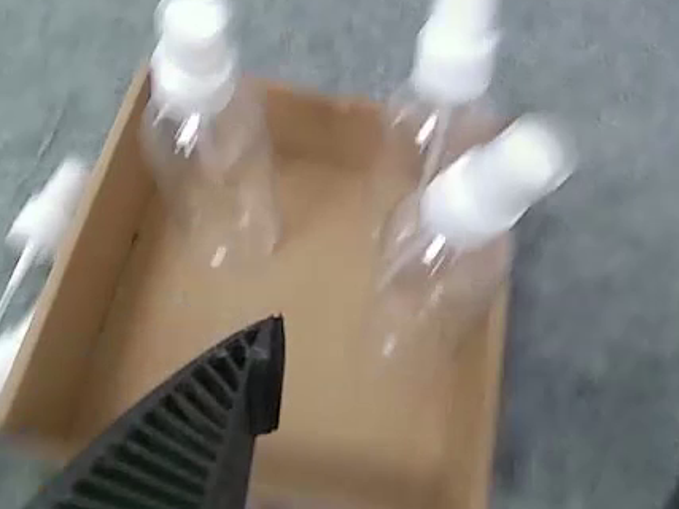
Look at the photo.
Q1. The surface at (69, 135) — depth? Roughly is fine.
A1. Around 42 centimetres

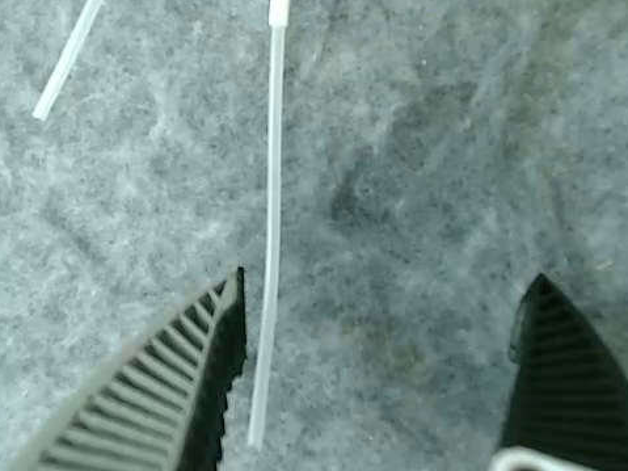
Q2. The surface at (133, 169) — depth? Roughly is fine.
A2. Around 14 centimetres

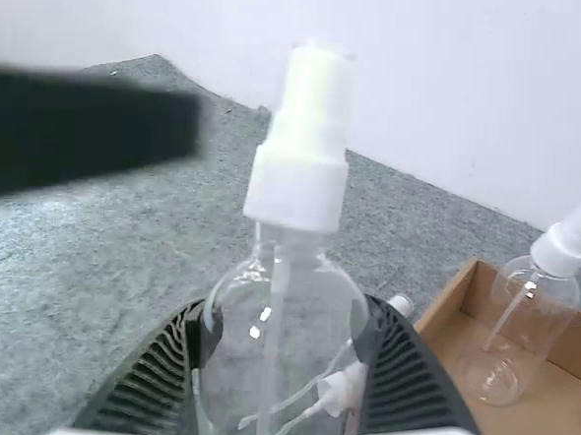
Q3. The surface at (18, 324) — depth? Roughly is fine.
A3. Around 32 centimetres

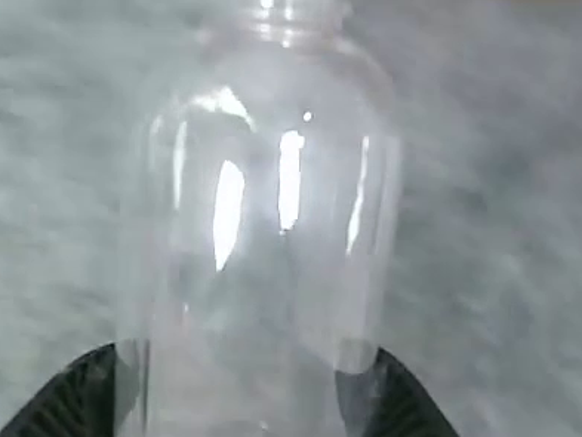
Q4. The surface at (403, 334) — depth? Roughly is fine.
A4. Around 17 centimetres

